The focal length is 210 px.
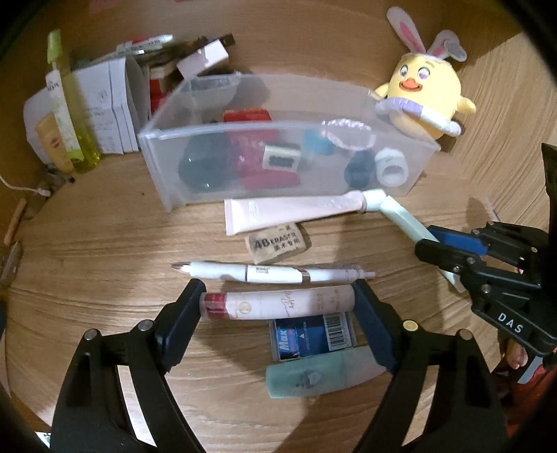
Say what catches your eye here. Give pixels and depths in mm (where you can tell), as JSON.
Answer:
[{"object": "yellow bottle", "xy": [75, 115]}, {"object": "pink cream tube", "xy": [296, 212], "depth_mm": 170}, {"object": "wood-grain tabletop", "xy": [104, 244], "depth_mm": 143}, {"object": "pen", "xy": [272, 274], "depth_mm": 135}, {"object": "eraser", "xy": [276, 242], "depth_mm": 150}]

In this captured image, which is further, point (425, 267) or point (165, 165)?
point (425, 267)

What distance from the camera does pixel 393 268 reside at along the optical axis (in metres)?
0.156

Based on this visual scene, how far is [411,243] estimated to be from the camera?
0.567 ft

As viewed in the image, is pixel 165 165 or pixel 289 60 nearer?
pixel 165 165

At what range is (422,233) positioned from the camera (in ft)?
0.465

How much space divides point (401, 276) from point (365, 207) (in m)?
0.067

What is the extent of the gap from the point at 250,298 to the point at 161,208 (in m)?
0.128

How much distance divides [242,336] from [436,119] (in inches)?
14.72

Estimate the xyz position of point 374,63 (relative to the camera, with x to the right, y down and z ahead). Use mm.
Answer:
(195, -327, 308)

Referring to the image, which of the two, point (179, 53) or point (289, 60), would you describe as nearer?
point (179, 53)

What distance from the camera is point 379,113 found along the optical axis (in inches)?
9.38

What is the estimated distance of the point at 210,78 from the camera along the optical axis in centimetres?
21.2

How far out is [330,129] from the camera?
0.135m

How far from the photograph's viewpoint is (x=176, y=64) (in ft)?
0.712

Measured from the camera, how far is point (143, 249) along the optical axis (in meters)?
0.146

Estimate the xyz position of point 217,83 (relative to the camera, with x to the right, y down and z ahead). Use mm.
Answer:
(-77, -179, 219)

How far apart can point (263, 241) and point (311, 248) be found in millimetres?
38
